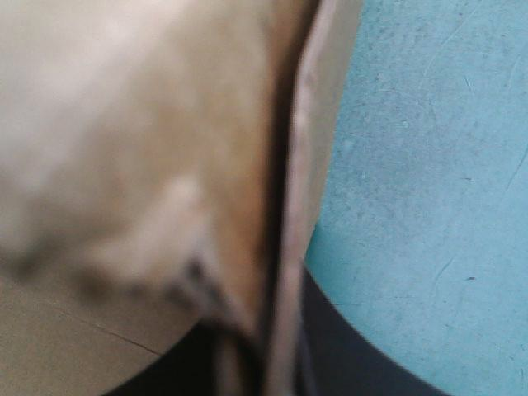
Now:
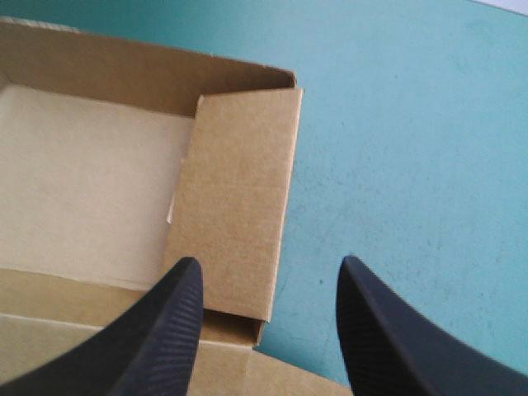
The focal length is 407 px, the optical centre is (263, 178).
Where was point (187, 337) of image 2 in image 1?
on the gripper
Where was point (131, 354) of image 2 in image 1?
on the gripper
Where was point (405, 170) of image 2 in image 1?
out of view
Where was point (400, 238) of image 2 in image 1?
out of view
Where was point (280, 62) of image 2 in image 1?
out of view
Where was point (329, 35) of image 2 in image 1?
out of view
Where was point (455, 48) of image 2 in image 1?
out of view
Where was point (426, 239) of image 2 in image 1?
out of view
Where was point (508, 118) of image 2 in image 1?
out of view
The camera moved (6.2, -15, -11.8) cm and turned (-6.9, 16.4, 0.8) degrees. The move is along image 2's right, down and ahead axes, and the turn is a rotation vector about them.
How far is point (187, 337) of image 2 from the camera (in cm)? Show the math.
In image 1: it moves with the camera, so can't triangulate
Depth by eye ≈ 10.2 cm
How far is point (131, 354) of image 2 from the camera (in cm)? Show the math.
In image 1: it moves with the camera, so can't triangulate
Depth by eye ≈ 7.2 cm
